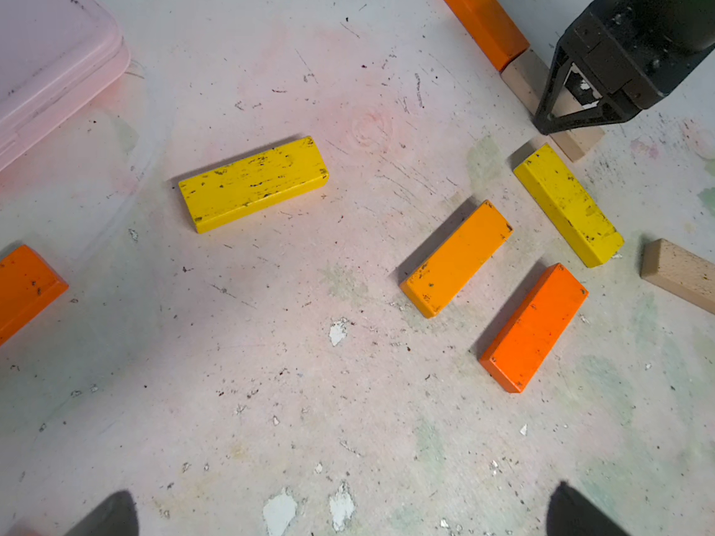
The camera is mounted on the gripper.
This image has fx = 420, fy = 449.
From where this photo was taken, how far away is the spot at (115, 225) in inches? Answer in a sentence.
The picture puts the spot at (115, 225) at a depth of 9.5 inches.
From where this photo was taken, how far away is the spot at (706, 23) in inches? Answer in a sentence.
The picture puts the spot at (706, 23) at a depth of 9.1 inches.
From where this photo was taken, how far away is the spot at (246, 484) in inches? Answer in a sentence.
The picture puts the spot at (246, 484) at a depth of 9.1 inches.
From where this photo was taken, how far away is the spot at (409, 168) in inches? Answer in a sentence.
The picture puts the spot at (409, 168) at a depth of 11.7 inches.
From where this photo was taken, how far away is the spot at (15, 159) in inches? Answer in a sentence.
The picture puts the spot at (15, 159) at a depth of 9.1 inches.
